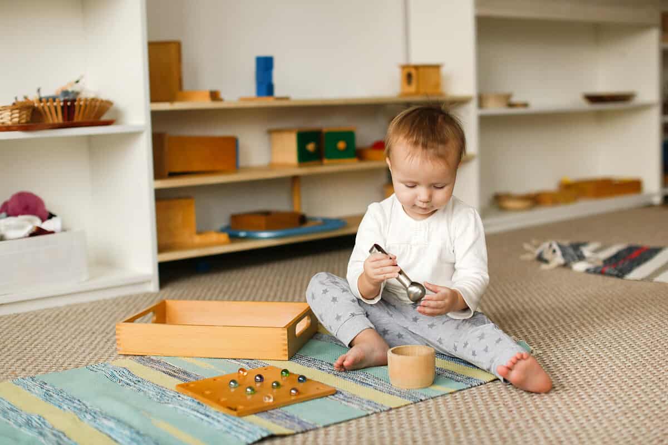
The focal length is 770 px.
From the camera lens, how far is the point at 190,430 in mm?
1047

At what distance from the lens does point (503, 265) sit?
2.25 metres

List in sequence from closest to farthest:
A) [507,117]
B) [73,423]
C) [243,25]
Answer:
[73,423]
[243,25]
[507,117]

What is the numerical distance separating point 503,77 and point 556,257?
1.29 meters

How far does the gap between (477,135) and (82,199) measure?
141 cm

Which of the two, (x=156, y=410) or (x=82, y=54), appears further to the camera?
(x=82, y=54)

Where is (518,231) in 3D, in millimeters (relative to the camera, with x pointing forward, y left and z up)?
(2867, -691, -35)

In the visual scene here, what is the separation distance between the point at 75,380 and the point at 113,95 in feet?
3.45

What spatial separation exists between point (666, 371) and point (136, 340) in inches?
36.7

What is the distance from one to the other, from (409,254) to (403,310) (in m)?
0.11

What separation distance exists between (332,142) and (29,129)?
3.35 ft

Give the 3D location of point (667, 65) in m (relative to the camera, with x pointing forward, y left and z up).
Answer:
(3.87, -1.69, 0.79)

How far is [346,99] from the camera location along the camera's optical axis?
244 cm

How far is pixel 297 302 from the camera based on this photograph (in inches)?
65.6

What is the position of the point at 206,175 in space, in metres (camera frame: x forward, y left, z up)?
(2.19, 0.37, 0.13)

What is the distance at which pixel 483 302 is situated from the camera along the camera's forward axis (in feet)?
5.93

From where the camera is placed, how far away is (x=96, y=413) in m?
1.12

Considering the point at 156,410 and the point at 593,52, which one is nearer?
the point at 156,410

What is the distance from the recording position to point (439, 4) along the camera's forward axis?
113 inches

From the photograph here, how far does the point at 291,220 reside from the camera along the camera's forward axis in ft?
7.95

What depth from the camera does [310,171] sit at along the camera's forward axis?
2385 millimetres

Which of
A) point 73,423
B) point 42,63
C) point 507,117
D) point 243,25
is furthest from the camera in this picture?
point 507,117

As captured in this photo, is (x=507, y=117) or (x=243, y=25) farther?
(x=507, y=117)
